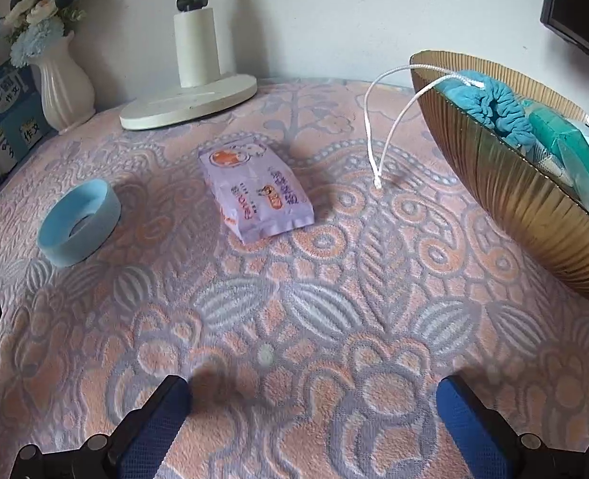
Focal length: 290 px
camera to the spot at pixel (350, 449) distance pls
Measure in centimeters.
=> About 8.2 centimeters
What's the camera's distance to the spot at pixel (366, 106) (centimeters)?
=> About 24.9 centimeters
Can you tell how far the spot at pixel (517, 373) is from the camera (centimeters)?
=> About 9.2 centimeters
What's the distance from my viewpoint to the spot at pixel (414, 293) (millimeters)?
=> About 123 millimeters
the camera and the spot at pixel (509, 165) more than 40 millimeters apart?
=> Yes
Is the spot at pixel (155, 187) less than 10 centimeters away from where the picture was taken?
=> No
